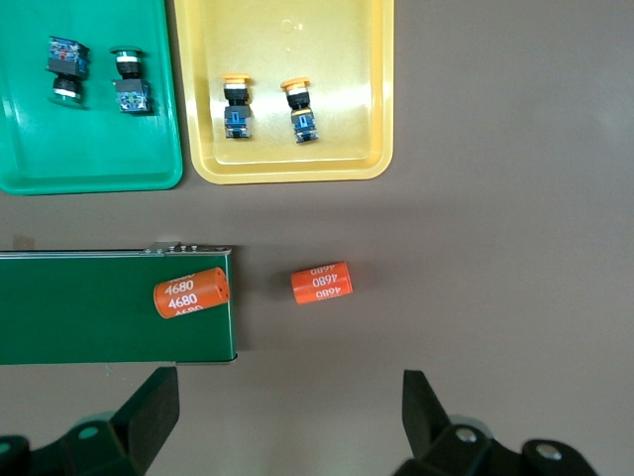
(1) I'd like to know the width of the orange cylinder at pixel (x=203, y=290). Use a full sentence.
Solution: The orange cylinder at pixel (x=203, y=290) is approximately 0.045 metres in width.
(2) What length does the orange cylinder at pixel (x=203, y=290) have? Use a full sentence.
Solution: Measured along its longest side, the orange cylinder at pixel (x=203, y=290) is about 0.093 metres.
(3) camera to the orange cylinder at pixel (x=203, y=290) distance pls
Use a full sentence.
Solution: The camera sees the orange cylinder at pixel (x=203, y=290) at a depth of 0.477 metres.
